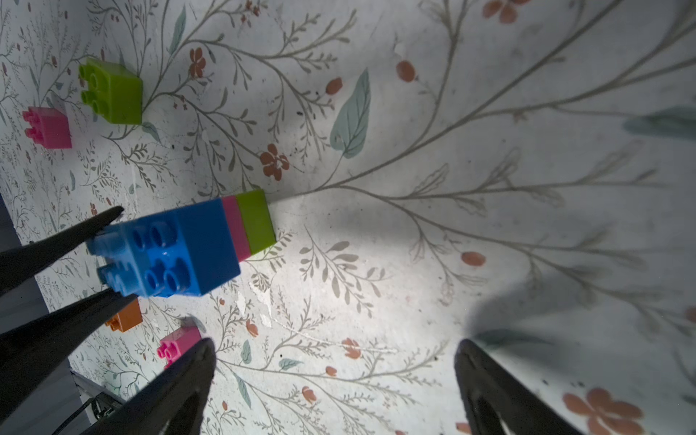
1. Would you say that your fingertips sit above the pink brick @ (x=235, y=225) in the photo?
no
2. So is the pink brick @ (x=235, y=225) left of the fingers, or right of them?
left
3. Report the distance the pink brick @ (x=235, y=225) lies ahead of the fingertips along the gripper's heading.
about 4.1 centimetres
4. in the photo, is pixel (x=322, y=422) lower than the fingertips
yes
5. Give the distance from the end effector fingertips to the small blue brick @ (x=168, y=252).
about 7.7 centimetres
